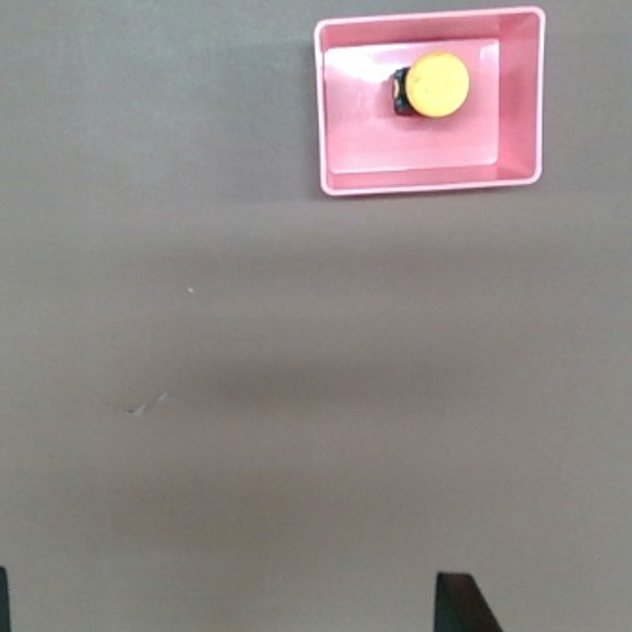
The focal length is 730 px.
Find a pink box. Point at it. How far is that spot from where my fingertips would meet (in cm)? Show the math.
Where the fingertips would meet: at (228, 591), depth ≈ 16.4 cm
Pink box: at (377, 150), depth ≈ 53.8 cm
Forward = object depth - fingertip depth = 53.8 - 16.4 = 37.4 cm
Right of the fingertips ≈ 8.6 cm
Down from the fingertips ≈ -19.1 cm
Distance = sqrt(forward^2 + right^2 + down^2) = sqrt(37.4^2 + 8.6^2 + (-19.1)^2) = 42.9 cm
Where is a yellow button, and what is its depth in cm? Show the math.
Position in the image: (436, 81)
Opposite edges: (437, 51), (437, 117)
Apparent span = 117 - 51 = 66 px
True span ≈ 3.9 cm
Distance from the camera = focal length * true span / apparent span = 730 * 3.9 / 66 = 43.1 cm
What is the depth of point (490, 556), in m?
0.626
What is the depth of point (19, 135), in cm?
54.0
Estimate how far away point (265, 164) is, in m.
0.544
